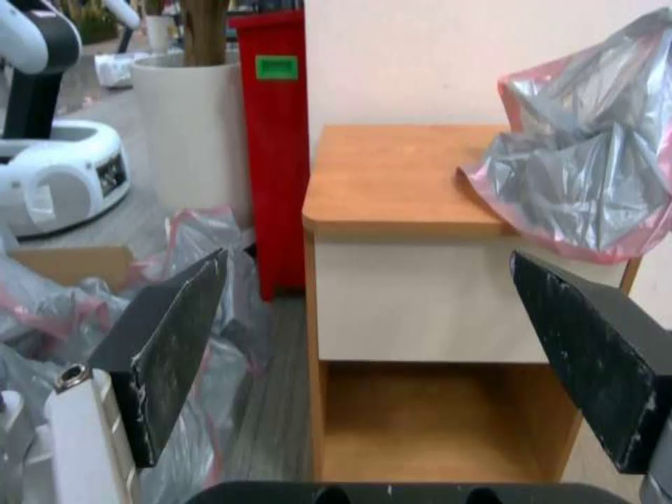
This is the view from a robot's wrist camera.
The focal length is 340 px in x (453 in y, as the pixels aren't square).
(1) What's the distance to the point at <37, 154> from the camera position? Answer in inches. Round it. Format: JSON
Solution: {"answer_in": 48}
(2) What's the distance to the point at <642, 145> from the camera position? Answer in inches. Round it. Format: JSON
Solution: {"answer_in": 12}
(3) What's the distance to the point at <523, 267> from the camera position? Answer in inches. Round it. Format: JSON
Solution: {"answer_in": 5}
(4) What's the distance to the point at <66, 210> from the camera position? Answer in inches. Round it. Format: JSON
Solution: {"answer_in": 49}
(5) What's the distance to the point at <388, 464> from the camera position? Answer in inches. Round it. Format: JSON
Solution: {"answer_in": 23}
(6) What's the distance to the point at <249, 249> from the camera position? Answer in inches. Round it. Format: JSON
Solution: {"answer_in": 41}
